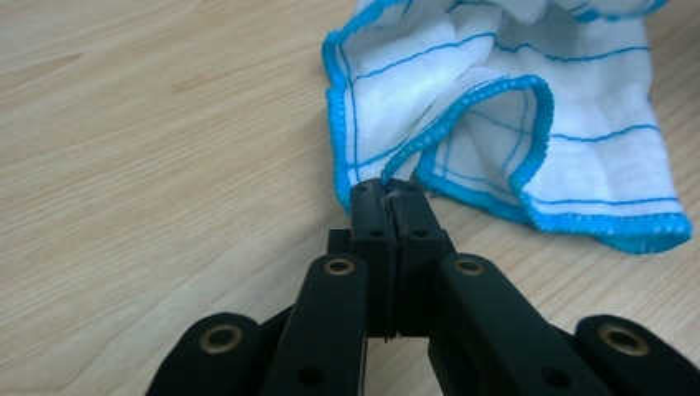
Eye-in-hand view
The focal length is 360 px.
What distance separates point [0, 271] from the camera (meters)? 0.13 m.
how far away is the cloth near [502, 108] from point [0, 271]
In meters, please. 0.19 m.
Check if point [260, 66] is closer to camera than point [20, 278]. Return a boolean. False
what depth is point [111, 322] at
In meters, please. 0.12 m.
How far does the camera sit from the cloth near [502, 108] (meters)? 0.13 m.
